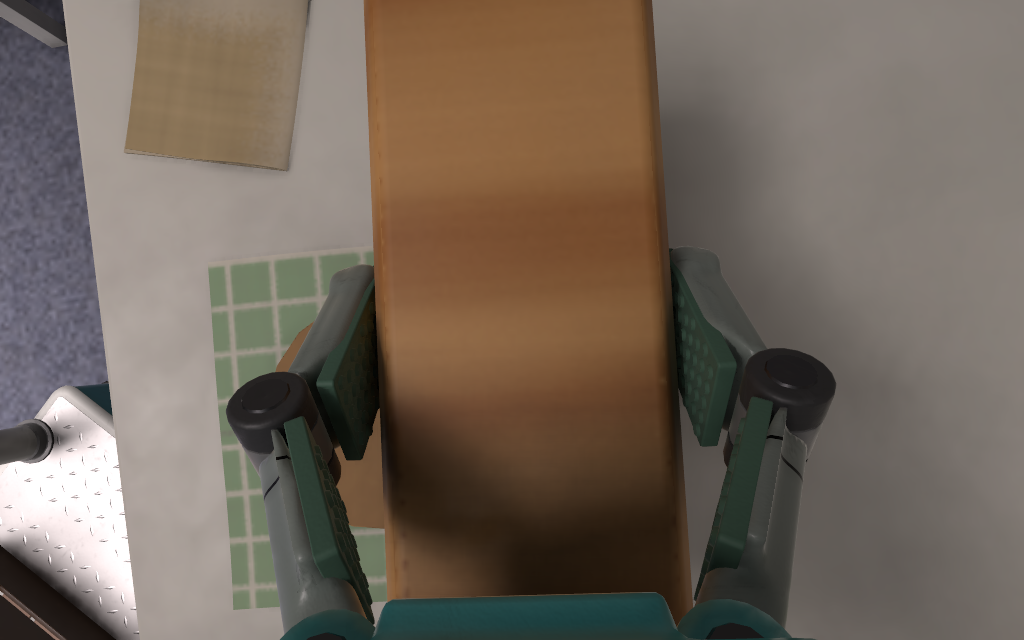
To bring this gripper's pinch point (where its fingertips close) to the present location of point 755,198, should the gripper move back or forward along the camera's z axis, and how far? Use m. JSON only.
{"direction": "forward", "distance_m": 0.090}

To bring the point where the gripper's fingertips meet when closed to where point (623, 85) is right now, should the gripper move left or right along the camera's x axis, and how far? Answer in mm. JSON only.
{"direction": "right", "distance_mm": 21}

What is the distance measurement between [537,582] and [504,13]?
0.399 feet

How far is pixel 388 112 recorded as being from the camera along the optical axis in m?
0.117

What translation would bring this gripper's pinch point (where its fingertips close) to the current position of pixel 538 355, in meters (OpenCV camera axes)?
(0.003, 0.009, -0.023)

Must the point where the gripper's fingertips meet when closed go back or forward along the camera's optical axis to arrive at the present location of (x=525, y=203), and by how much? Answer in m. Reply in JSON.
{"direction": "back", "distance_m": 0.021}

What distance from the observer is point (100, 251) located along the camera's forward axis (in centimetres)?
23.8

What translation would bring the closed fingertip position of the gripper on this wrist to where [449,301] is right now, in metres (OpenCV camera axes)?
(-0.016, -0.003, -0.022)

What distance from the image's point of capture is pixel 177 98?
0.780 ft

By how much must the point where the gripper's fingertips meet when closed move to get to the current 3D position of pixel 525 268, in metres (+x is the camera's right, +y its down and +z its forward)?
(0.000, -0.010, -0.022)

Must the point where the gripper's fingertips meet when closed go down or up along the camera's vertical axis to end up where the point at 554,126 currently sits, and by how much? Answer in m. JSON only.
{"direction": "up", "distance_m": 0.040}

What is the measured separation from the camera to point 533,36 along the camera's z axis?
11.7 centimetres

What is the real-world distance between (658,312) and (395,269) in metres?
0.057

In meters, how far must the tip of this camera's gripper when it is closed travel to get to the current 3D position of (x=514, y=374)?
0.026

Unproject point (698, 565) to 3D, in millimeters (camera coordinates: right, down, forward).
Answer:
(77, 101, 221)

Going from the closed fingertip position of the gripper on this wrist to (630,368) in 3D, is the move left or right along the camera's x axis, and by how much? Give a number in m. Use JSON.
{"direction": "right", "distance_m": 0.022}

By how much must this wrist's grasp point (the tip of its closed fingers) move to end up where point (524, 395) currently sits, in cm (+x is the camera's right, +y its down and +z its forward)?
(0.0, 1.7, -2.3)

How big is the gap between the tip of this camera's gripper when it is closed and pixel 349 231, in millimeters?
128

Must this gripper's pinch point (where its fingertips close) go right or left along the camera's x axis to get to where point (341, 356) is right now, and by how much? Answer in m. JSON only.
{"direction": "left", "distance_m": 0.038}

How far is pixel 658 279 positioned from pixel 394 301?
56 millimetres
